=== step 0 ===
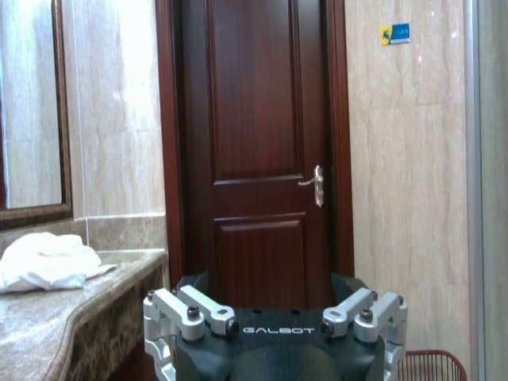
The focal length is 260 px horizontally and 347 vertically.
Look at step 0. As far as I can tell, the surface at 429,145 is 1101 mm from the camera.
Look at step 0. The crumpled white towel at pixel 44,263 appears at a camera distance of 706 mm.
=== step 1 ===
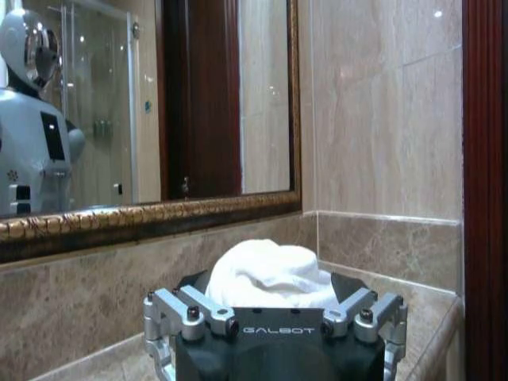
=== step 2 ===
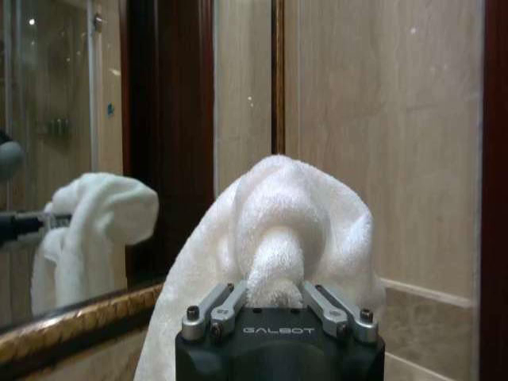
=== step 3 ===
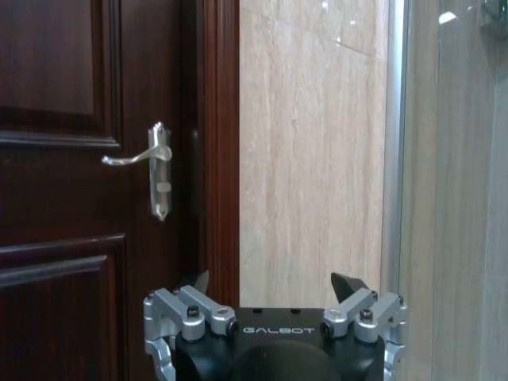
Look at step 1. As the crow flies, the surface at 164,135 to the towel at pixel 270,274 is 1212 mm.
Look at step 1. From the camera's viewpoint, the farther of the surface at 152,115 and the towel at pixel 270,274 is the surface at 152,115.
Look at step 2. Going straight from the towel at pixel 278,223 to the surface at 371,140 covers 474 mm.
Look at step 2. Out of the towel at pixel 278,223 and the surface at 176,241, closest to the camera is the towel at pixel 278,223.
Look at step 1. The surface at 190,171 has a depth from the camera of 1395 mm.
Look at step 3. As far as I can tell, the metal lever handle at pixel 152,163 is 505 mm from the camera.
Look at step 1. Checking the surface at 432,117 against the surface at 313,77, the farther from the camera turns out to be the surface at 313,77.
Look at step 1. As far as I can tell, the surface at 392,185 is 641 mm from the camera.
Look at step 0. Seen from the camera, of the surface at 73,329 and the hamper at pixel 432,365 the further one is the hamper at pixel 432,365.
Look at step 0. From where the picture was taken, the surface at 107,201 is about 1128 mm away.
